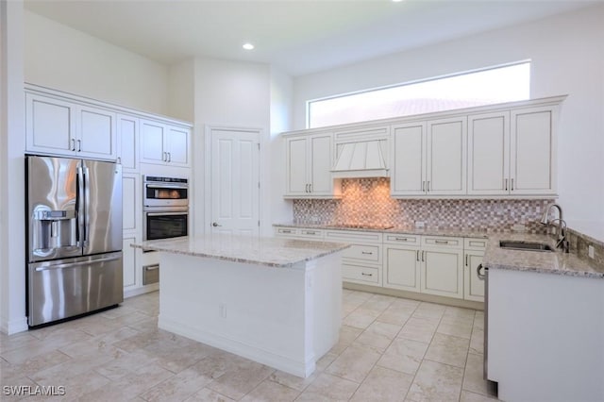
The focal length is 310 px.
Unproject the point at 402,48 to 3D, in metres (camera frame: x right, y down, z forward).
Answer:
(1.43, -2.17, 4.48)

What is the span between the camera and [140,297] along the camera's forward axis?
4.08 meters

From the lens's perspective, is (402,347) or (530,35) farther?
(530,35)

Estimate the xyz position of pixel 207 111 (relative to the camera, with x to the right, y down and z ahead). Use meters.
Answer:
(-1.45, -1.36, 4.80)

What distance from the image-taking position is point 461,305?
3.74 meters

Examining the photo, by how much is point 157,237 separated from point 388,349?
3.18 metres

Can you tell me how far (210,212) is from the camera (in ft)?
15.6

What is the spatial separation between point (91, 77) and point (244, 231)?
2967 millimetres

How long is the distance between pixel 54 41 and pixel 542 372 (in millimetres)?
5697

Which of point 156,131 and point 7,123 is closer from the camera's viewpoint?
point 7,123

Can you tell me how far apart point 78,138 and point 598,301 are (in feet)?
15.1

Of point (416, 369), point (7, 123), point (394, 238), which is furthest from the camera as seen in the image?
point (394, 238)

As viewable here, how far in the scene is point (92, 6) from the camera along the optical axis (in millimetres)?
3504

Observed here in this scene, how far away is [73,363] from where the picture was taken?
95.8 inches

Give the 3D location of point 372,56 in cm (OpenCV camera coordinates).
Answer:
(106, -218, 474)

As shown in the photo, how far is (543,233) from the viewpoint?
3.70m

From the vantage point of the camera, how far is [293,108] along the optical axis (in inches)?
221

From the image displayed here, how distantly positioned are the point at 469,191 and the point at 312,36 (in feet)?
9.23

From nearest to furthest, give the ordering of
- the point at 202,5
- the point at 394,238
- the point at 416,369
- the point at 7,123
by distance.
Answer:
the point at 416,369, the point at 7,123, the point at 202,5, the point at 394,238

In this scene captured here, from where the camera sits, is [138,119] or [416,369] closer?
[416,369]

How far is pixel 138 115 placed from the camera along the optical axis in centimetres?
403

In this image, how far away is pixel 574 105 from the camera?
356 cm

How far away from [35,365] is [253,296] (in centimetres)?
172
